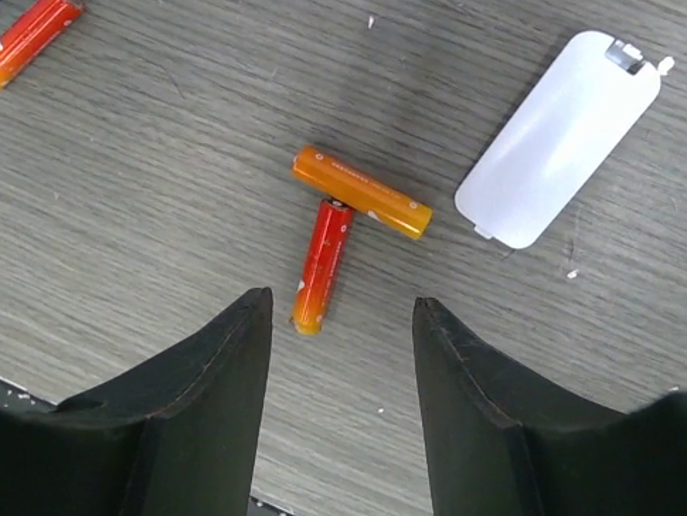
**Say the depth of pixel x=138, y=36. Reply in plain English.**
By my estimate, pixel x=138, y=36 is 16.6 centimeters from the camera.

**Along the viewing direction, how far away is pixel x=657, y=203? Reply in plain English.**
The depth of pixel x=657, y=203 is 15.4 centimeters.

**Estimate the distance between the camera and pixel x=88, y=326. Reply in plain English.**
In camera coordinates, pixel x=88, y=326 has a depth of 20.2 centimeters.

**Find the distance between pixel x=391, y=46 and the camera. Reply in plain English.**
Pixel x=391, y=46 has a depth from the camera of 15.4 centimeters.

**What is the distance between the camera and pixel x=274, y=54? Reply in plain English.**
The camera depth at pixel x=274, y=54 is 16.1 centimeters.

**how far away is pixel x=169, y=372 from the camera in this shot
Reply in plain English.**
Pixel x=169, y=372 is at a depth of 9.2 centimeters.

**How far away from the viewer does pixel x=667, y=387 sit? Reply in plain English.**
The depth of pixel x=667, y=387 is 16.9 centimeters.

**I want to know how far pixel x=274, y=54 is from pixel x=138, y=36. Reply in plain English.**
distance from pixel x=274, y=54 to pixel x=138, y=36 is roughly 4.3 centimeters

